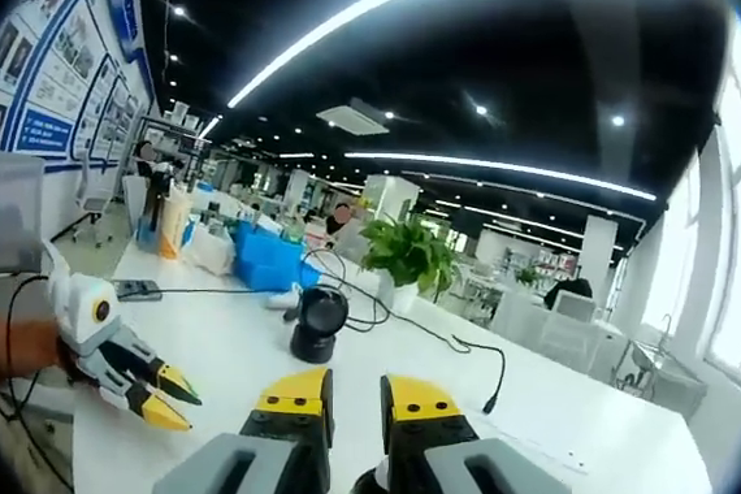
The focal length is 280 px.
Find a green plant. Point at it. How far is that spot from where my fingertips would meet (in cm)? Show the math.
Where the fingertips would meet: pixel (389, 352), depth ≈ 12.8 cm
Green plant: pixel (407, 250), depth ≈ 85.9 cm
Ahead = object depth - fingertip depth = 85.9 - 12.8 = 73.1 cm
Right of the fingertips ≈ 11.7 cm
Down from the fingertips ≈ -2.4 cm
Total distance = √(ahead² + right² + down²) = √(73.1² + 11.7² + (-2.4)²) = 74.1 cm
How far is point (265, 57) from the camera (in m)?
2.980
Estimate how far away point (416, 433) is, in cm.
6.3
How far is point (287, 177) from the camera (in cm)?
520.4
